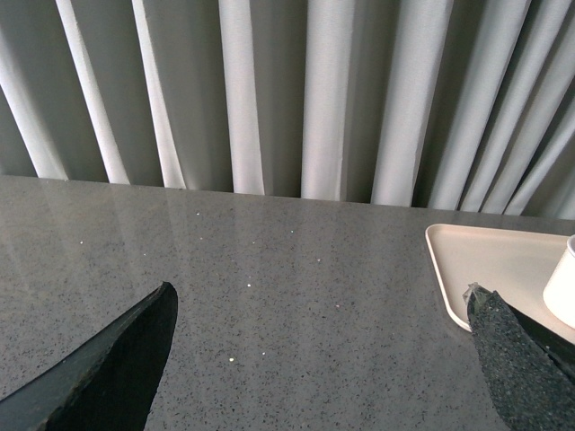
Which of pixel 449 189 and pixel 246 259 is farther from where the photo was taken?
pixel 449 189

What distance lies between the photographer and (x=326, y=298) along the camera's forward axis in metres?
0.442

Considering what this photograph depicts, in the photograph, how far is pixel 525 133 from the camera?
1.767ft

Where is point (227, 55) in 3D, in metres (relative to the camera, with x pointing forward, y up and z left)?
(0.535, 0.249, 0.088)

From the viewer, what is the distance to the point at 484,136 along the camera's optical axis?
22.19 inches

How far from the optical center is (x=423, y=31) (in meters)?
0.486

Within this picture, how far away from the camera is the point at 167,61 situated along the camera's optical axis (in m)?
0.548

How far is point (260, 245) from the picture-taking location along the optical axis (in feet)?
1.759

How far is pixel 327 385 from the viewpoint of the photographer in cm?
34.1

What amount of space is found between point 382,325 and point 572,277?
0.214m

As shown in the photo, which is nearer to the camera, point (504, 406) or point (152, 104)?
point (504, 406)

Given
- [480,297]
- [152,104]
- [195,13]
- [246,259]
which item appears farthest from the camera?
[152,104]

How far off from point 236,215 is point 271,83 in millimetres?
221

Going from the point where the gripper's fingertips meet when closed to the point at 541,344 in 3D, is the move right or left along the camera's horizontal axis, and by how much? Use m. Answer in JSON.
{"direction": "right", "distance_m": 0.044}

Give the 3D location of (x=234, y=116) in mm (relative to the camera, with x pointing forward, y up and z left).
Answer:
(591, 173, 86)

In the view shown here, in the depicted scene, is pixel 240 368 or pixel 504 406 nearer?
pixel 504 406

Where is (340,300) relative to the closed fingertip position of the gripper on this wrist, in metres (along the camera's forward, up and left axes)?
(0.338, -0.076, -0.058)

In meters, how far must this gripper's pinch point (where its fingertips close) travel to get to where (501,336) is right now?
0.046

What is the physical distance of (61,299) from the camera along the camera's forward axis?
0.434 metres

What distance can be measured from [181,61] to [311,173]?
0.917 feet

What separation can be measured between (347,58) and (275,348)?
0.407 m

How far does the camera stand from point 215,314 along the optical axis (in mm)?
415

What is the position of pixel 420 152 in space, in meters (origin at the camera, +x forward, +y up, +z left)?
(0.596, 0.115, -0.224)

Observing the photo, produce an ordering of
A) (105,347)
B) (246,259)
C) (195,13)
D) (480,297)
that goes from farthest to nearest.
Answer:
1. (195,13)
2. (246,259)
3. (480,297)
4. (105,347)

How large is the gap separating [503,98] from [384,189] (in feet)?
0.740

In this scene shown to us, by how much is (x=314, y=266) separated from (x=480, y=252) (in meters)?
0.254

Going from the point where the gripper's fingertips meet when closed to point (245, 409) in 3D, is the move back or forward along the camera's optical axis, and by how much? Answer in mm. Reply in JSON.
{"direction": "forward", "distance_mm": 217}
